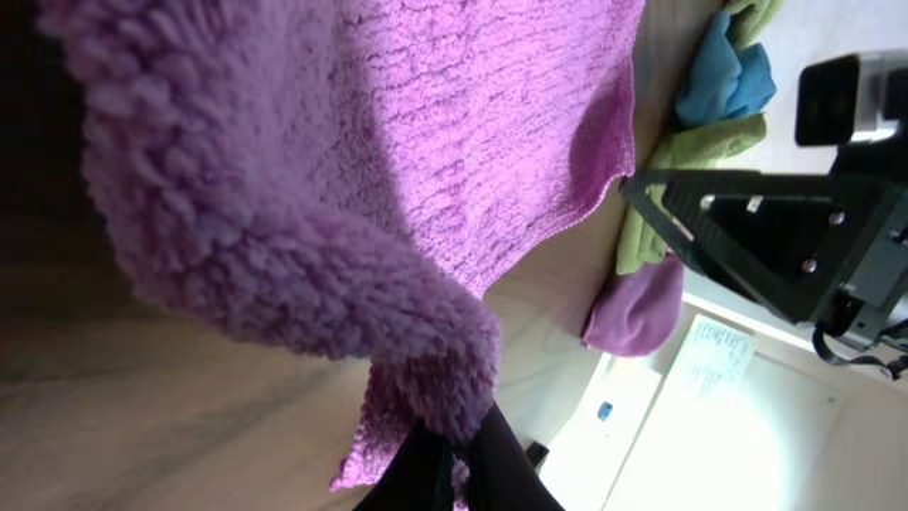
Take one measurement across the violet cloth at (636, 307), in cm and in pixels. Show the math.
True span ≈ 11.3 cm
Opposite edges: (621, 355), (651, 265)
Span in pixels = √((651 − 621)² + (355 − 265)²) = 95 px
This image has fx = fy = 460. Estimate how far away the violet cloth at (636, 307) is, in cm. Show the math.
Depth = focal length × true span / span in pixels = 460 × 11.3 / 95 = 54.7 cm
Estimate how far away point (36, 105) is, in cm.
5.9
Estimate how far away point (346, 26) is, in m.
0.092
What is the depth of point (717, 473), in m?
3.080
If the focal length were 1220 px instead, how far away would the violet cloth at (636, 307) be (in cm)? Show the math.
Depth = focal length × true span / span in pixels = 1220 × 11.3 / 95 = 145.1 cm
